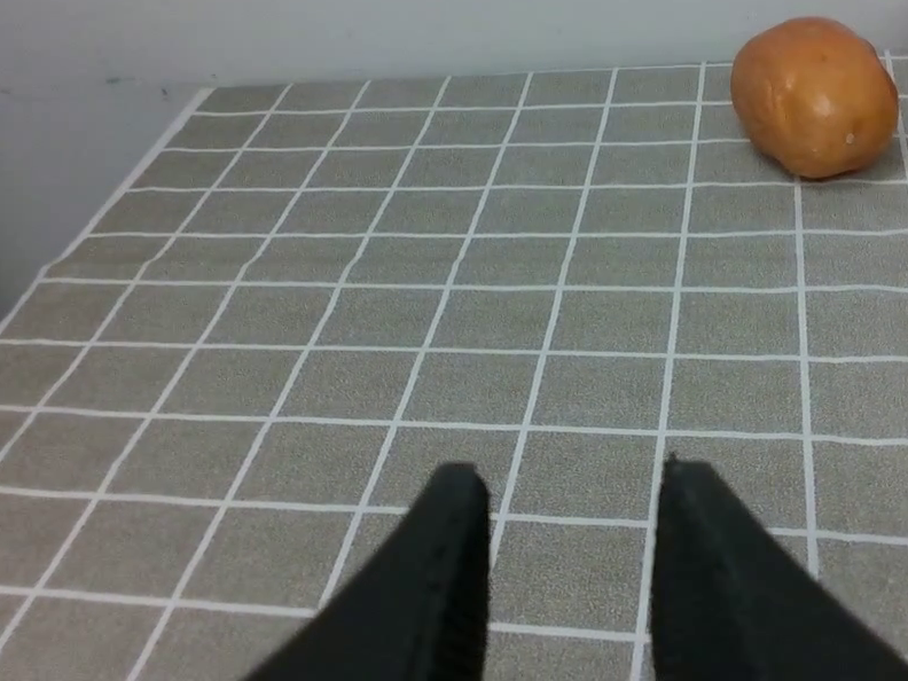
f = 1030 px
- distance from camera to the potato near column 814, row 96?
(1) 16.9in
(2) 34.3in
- 1
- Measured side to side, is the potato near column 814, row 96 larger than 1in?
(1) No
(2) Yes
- 2
